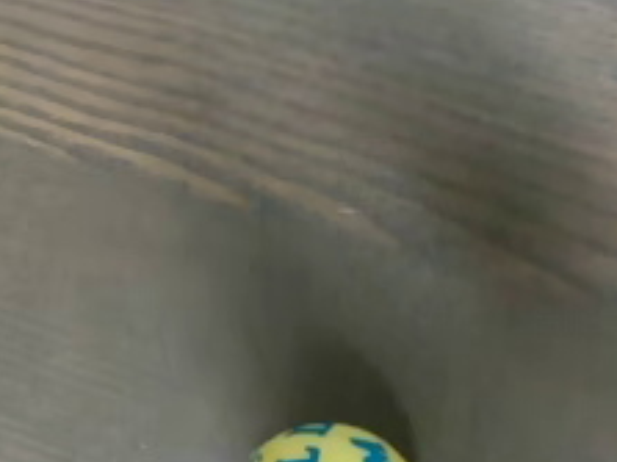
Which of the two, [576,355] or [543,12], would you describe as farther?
[543,12]

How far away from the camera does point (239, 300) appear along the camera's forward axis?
0.345 m

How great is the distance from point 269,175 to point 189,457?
0.382 feet

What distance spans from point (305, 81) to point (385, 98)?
0.035 m

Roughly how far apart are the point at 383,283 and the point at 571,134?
0.105m

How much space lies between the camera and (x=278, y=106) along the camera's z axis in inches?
14.96

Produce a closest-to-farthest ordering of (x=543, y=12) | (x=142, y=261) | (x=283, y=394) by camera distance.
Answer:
(x=283, y=394) < (x=142, y=261) < (x=543, y=12)

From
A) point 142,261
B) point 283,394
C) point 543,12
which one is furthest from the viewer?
point 543,12

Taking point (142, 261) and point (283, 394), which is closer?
point (283, 394)

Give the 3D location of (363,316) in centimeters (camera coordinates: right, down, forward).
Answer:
(2.1, 3.3, 34.1)

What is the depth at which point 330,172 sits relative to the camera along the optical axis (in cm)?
36.7

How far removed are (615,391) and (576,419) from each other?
19 mm

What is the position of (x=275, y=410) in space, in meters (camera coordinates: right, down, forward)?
(-0.012, 0.066, 0.326)

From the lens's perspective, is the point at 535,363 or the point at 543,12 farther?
the point at 543,12

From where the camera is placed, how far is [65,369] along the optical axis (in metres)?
0.333

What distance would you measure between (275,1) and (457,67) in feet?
0.281

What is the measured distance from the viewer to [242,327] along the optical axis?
1.115 ft

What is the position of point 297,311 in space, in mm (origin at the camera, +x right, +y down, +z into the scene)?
(-4, 31, 342)

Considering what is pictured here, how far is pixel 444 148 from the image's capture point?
0.371 metres

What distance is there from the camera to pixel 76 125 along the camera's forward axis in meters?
0.376

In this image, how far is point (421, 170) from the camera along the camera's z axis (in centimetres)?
36.7

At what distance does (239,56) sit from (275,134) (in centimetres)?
4.1

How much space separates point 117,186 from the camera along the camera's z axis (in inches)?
14.36
